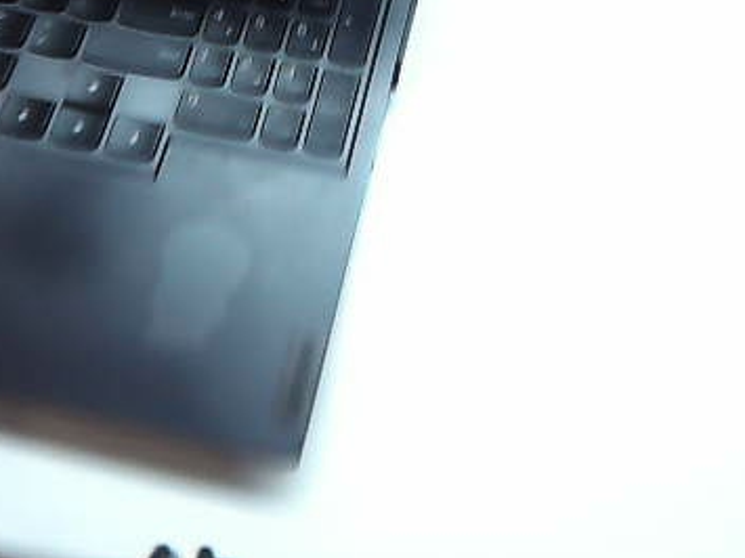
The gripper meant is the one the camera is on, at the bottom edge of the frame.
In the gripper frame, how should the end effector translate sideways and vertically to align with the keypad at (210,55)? left 1.6 cm, down 6.0 cm
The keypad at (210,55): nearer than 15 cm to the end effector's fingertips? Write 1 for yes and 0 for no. 0
